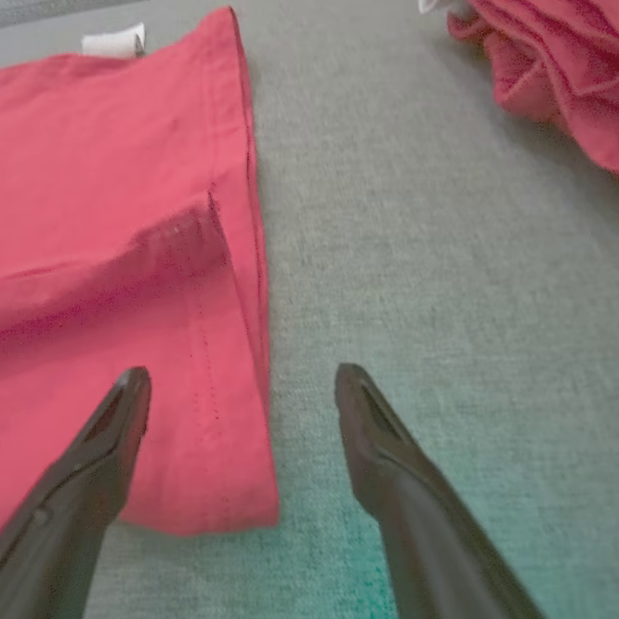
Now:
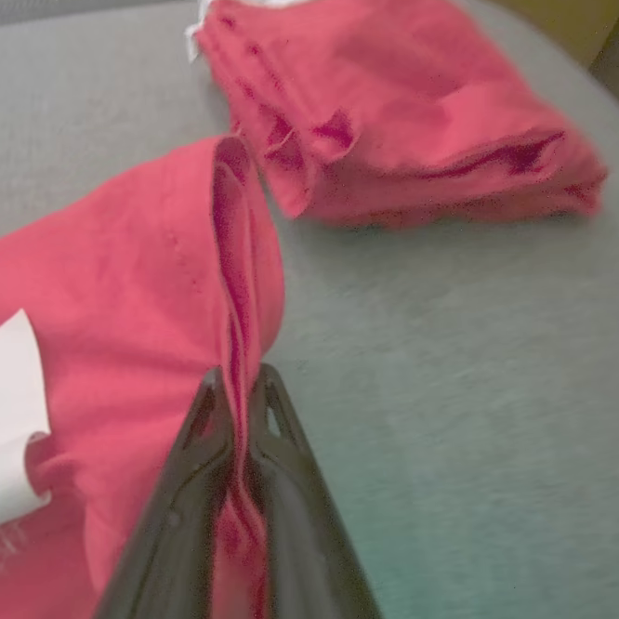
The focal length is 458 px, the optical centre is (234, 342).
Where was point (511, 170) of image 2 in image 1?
out of view
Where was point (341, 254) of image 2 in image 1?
out of view
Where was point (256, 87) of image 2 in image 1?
[564, 20]
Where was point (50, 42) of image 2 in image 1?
[242, 2]
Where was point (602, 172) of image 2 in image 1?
out of view
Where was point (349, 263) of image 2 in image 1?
out of view
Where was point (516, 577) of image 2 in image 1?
out of view
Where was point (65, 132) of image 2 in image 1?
[284, 85]
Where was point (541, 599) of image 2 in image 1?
out of view
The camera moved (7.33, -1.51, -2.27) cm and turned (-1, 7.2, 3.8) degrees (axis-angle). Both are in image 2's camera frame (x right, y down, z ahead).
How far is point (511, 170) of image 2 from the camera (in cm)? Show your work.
Match in image 1: out of view, so can't triangulate
Estimated depth ≈ 16.9 cm
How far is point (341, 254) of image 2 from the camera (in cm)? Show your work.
Match in image 1: out of view, so can't triangulate
Estimated depth ≈ 18.9 cm
